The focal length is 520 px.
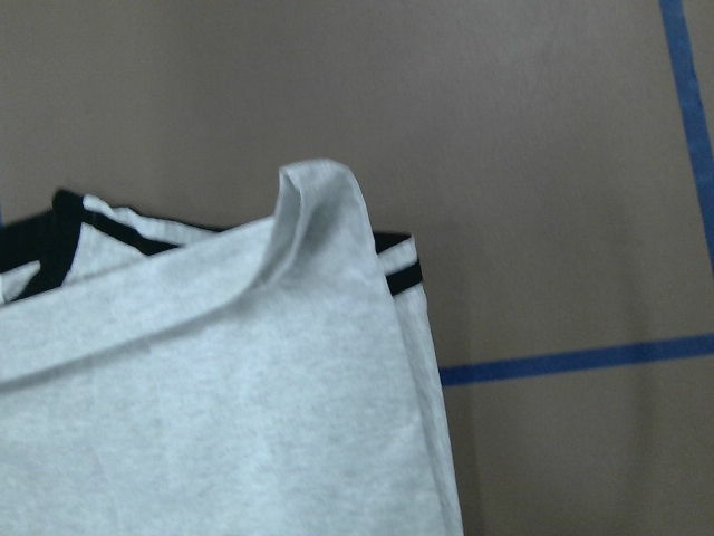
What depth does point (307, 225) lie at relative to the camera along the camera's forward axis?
263 millimetres

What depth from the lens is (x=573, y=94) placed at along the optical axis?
0.26 meters

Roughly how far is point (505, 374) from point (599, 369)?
4.4 cm

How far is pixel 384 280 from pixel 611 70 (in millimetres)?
153

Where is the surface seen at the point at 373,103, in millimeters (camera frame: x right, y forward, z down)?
(8, 277, -88)

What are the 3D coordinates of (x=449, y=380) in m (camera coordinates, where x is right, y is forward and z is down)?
(0.046, 0.263, 0.058)

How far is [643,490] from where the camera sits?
24.2 cm

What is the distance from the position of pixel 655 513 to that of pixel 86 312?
1.036 feet

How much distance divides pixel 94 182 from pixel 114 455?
0.521 feet

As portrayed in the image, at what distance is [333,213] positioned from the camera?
263 mm

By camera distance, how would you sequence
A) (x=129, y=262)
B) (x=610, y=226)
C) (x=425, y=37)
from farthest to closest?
(x=129, y=262) > (x=425, y=37) > (x=610, y=226)

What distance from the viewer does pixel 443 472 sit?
252 millimetres

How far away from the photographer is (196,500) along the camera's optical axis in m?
0.28

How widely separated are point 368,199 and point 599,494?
0.18 metres

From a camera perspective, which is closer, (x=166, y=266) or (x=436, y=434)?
(x=436, y=434)

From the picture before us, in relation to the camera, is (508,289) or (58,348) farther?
(58,348)

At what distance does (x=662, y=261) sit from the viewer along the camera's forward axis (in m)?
0.24

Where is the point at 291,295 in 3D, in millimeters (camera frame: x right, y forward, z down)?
(-35, 270, 15)

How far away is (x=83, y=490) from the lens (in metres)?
0.29

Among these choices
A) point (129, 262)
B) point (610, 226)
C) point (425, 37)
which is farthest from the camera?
point (129, 262)

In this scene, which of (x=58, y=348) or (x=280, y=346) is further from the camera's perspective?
(x=58, y=348)

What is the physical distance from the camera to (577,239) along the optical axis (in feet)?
0.83

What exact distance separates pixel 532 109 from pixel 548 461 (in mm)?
174
